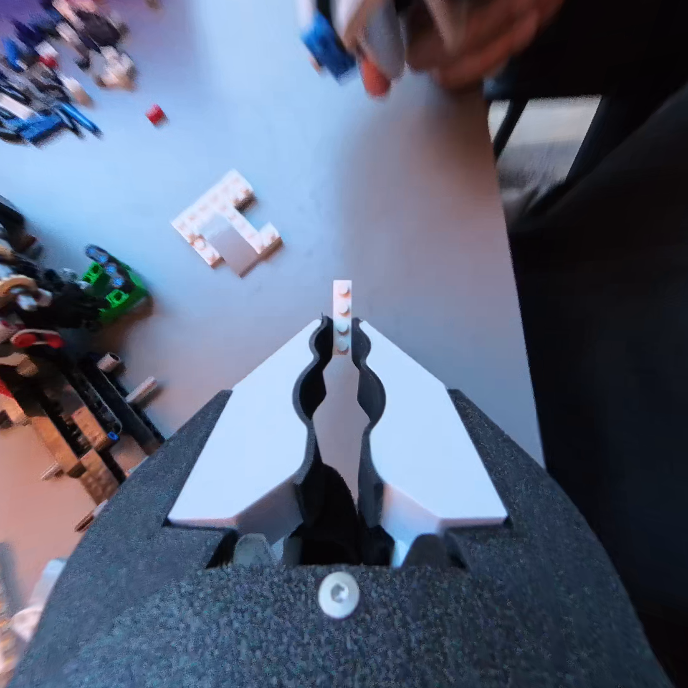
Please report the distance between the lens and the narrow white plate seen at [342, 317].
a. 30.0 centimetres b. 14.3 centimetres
b.

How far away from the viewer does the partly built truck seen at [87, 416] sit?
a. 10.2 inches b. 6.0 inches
b.

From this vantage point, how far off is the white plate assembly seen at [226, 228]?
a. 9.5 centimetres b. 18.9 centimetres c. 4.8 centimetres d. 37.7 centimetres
b.

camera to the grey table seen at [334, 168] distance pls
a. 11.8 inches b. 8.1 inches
b.

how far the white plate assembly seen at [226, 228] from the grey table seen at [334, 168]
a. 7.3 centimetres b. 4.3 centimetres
a.

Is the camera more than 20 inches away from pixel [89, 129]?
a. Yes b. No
b.

